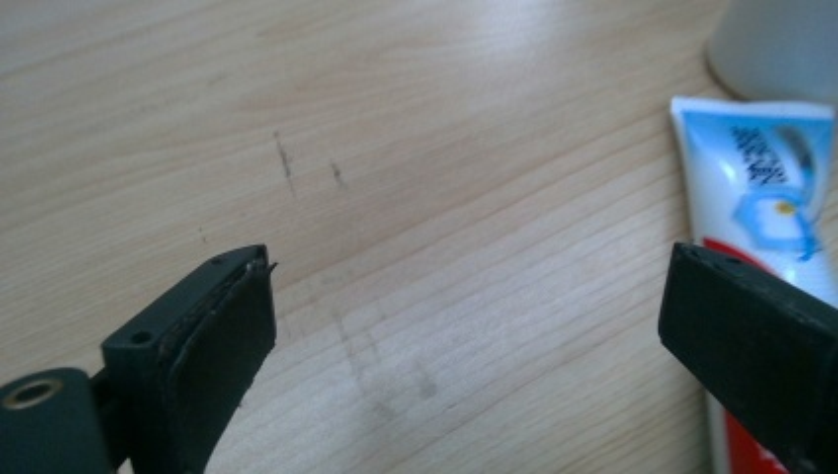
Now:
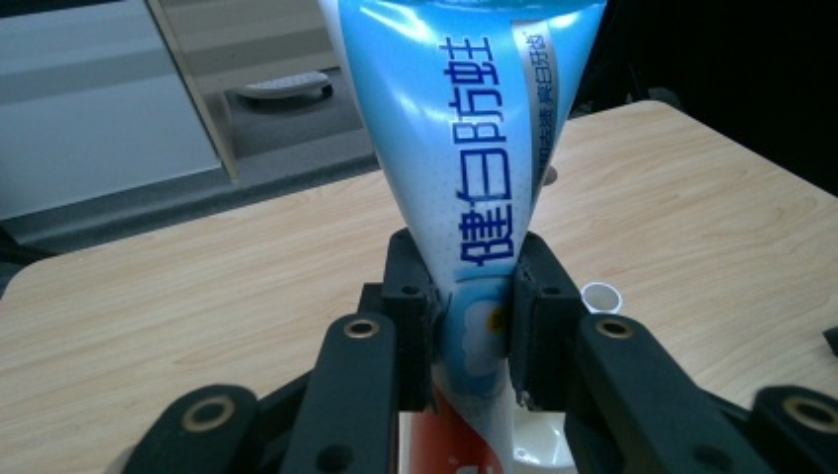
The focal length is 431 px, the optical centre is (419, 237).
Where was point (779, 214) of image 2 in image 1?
out of view
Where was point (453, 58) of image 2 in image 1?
moved
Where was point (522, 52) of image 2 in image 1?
moved
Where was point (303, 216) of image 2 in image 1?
out of view
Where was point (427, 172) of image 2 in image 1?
moved
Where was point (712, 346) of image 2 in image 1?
out of view
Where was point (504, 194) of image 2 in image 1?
moved
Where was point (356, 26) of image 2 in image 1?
moved
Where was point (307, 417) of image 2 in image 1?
on the gripper
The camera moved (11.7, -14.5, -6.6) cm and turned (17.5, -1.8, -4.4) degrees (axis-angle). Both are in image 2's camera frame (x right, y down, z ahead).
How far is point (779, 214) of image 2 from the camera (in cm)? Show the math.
Same point in image 1: out of view, so can't triangulate
Estimated depth ≈ 41.6 cm
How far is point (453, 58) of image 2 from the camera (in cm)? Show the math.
Same point in image 1: it moved, so can't triangulate
Estimated depth ≈ 7.9 cm
